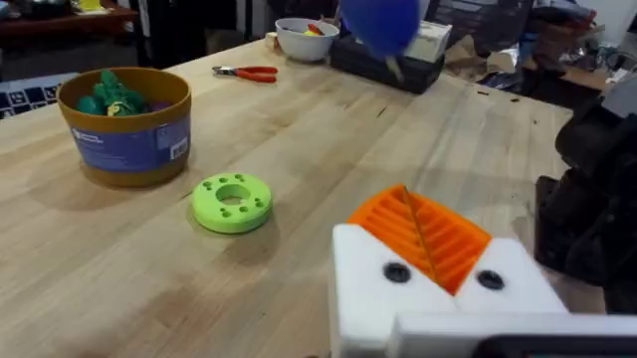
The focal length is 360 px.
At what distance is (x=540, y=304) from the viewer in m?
0.10

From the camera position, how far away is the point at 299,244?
38.6 centimetres

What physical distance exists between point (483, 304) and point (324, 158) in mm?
431

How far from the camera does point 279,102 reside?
665 mm

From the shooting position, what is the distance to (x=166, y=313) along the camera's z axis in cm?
30.3

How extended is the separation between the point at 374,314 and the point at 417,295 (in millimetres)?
15

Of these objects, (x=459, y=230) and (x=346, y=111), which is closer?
(x=459, y=230)

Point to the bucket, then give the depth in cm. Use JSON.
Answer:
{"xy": [125, 123], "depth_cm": 36.4}

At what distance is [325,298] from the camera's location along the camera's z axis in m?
0.33

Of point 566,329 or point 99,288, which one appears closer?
point 566,329

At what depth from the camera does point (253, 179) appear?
0.43 metres

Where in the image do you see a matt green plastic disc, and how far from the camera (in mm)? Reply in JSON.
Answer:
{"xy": [231, 202], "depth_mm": 420}

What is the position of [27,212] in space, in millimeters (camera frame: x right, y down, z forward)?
(-299, 31, 376)

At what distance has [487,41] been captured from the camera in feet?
3.94

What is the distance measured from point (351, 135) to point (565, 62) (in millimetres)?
1218

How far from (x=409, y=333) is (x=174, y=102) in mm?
461

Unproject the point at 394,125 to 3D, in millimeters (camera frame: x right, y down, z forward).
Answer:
(141, -101, 645)

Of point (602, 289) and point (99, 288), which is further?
point (602, 289)

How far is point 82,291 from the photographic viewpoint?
1.017ft
